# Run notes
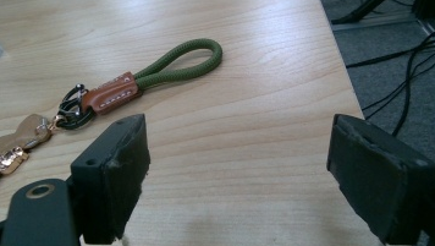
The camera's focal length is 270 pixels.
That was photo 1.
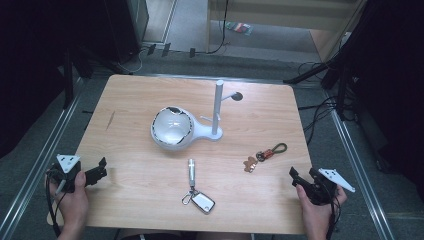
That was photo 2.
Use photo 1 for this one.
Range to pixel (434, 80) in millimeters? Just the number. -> 945
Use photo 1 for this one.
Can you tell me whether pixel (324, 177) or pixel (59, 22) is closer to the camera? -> pixel (324, 177)
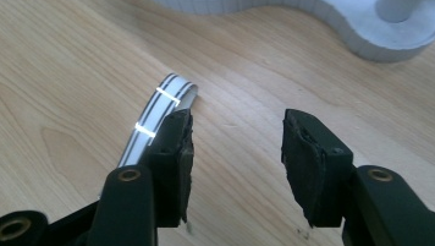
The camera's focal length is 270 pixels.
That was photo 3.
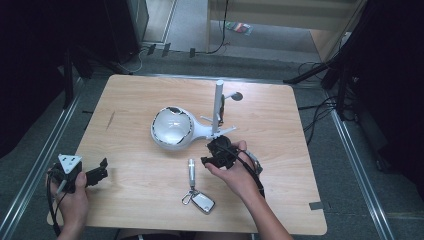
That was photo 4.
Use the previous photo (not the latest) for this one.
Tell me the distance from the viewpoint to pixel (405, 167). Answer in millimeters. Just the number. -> 146
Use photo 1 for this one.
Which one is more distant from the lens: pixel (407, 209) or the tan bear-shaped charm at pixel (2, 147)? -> tan bear-shaped charm at pixel (2, 147)
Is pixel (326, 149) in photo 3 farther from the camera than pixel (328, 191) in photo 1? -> No
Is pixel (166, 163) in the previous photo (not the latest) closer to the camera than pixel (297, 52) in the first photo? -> Yes
